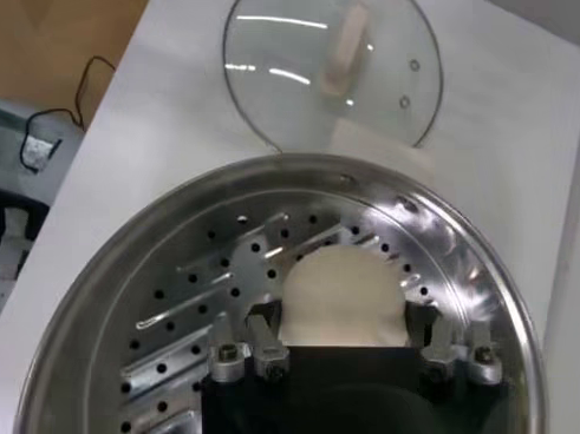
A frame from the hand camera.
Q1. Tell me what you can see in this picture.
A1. My gripper is over a round metal steamer tray with holes in it, with a pale bun-like object between its fingers and a clear lid lying on the white table behind.

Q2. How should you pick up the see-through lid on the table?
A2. I should grip it by the handle in its middle and lift it gently, since it looks like glass and could break.

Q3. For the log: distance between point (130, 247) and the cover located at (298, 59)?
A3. 34.1 cm or so.

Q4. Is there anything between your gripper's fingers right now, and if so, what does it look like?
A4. A pale, rounded object that looks like a steamed bun is between my fingers, though I can't tell whether they are gripping it firmly.

